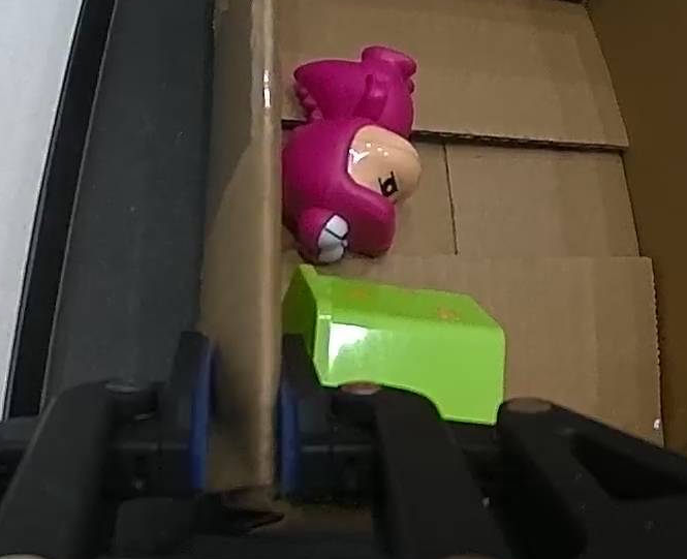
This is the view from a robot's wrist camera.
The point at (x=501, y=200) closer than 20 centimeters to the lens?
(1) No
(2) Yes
1

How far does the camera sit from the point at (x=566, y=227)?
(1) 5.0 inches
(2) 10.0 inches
2

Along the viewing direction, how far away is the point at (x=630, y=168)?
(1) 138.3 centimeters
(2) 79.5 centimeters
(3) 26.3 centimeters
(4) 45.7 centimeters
3

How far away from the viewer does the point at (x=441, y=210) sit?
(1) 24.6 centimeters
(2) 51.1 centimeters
1

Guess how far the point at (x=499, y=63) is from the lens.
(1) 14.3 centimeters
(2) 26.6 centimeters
2

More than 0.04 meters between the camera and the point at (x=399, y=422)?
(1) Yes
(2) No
1

